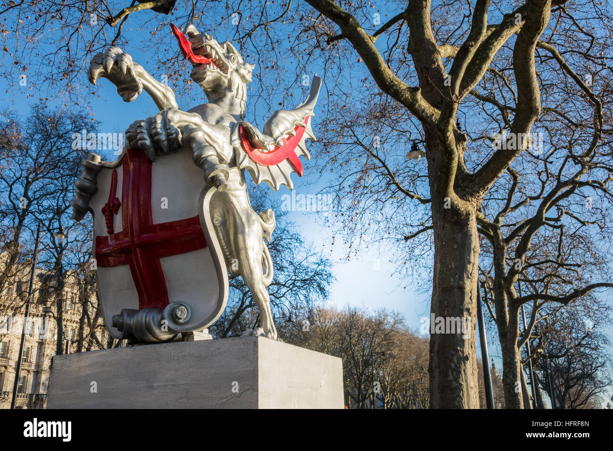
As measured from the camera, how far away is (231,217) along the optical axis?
3898mm

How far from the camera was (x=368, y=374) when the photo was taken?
99.7ft

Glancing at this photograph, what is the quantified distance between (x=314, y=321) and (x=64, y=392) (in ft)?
74.8

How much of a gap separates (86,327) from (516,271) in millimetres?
14977

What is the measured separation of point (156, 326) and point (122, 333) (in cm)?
31

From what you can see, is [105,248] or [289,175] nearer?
[105,248]

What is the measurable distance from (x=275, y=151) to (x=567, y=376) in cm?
3103

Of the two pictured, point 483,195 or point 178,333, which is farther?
point 483,195

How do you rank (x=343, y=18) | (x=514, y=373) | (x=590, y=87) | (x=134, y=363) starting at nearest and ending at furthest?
(x=134, y=363) < (x=343, y=18) < (x=590, y=87) < (x=514, y=373)

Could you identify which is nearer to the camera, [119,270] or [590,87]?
[119,270]

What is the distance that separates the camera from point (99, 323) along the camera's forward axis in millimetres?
17922

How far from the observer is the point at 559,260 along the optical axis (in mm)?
14617

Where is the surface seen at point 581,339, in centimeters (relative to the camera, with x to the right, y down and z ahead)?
(1005, 416, 1884)

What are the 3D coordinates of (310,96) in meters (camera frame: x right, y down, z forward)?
(0.04, -1.22, 4.91)

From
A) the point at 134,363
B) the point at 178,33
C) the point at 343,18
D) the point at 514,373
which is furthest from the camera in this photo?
the point at 514,373

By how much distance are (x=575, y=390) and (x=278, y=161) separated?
44.7 meters

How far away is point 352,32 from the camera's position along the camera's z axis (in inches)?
251

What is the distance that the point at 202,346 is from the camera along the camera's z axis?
324cm

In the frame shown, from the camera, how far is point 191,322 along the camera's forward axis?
11.6ft

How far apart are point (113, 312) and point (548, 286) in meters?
15.4

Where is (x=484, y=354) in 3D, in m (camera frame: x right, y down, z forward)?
(4.15, 3.01, 12.03)

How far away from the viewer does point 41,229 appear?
52.7 ft
